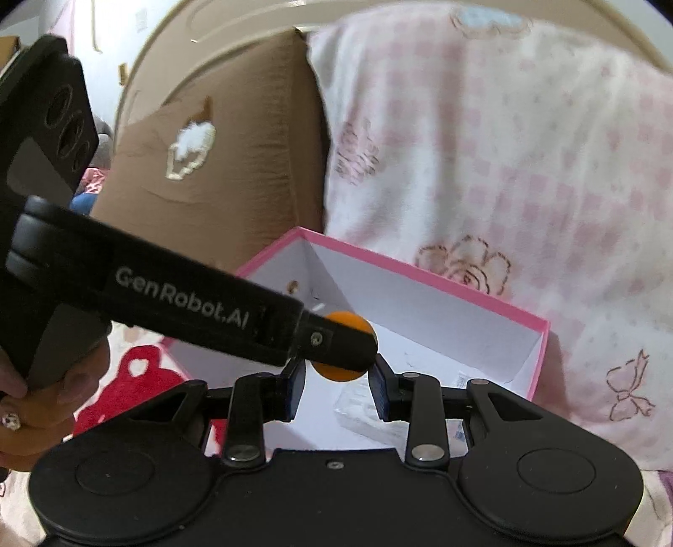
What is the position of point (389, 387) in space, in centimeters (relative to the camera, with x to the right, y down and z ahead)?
(1.8, 3.2, 10.0)

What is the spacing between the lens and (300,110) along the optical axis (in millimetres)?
346

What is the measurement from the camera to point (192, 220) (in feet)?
1.359

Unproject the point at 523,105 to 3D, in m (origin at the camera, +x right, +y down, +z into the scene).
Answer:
(0.178, -0.174, 0.217)

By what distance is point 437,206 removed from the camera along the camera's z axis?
11.38 inches

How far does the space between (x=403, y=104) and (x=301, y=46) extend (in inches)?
7.14

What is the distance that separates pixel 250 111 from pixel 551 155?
1.146 ft

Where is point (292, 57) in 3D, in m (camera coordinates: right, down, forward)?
(-0.053, -0.300, 0.318)

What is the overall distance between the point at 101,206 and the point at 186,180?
28.3cm

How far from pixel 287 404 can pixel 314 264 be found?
29.4 centimetres

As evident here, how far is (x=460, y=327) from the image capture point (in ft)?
0.976

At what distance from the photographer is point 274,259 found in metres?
0.338

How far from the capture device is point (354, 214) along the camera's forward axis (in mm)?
344

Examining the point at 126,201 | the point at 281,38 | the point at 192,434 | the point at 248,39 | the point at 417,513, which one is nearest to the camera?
the point at 417,513

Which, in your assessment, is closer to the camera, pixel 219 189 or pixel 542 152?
pixel 542 152

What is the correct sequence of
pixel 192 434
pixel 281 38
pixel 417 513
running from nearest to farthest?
pixel 417 513 < pixel 192 434 < pixel 281 38

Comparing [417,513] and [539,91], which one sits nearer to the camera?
[417,513]

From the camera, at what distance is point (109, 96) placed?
73.0 cm

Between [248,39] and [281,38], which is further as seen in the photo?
[248,39]

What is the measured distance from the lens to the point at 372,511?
44 mm

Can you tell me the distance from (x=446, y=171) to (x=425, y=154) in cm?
2.8

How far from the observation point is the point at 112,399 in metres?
0.304

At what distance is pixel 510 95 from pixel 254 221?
13.05 inches
